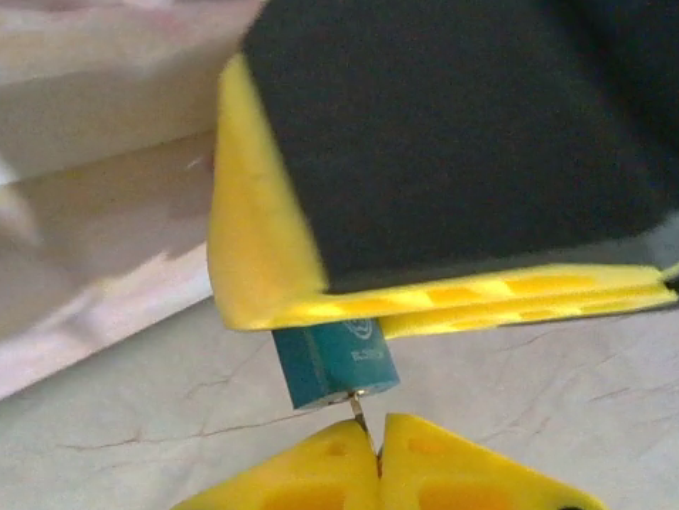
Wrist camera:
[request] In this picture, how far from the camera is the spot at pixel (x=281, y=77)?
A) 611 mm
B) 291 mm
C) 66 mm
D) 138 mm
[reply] C)
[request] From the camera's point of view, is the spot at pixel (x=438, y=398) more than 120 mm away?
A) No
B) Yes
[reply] B)
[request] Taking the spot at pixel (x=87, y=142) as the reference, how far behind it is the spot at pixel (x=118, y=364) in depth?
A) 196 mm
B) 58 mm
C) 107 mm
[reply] B)
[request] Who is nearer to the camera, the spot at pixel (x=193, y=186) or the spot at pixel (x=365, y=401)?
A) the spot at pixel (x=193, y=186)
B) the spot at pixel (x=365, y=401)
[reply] A)
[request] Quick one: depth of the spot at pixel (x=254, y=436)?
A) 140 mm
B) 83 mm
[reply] A)
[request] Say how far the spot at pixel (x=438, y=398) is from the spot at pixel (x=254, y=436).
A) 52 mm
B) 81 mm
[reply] A)
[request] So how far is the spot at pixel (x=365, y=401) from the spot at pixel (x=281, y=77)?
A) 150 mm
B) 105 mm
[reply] B)
